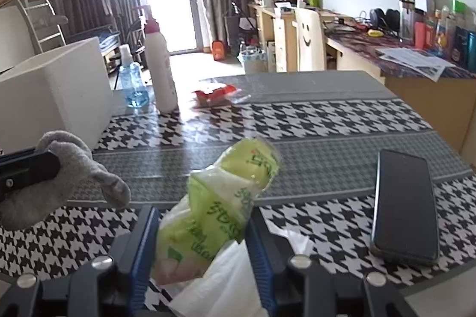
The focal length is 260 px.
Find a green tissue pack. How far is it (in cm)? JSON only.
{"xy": [221, 205], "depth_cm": 10.9}
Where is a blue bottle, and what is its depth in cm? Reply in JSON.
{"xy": [133, 83], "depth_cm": 50.8}
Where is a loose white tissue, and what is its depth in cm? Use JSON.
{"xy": [229, 307], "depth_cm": 16.2}
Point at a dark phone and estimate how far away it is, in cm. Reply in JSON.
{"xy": [405, 207], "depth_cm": 20.1}
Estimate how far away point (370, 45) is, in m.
0.777
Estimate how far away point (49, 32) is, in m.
1.913
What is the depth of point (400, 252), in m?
0.165
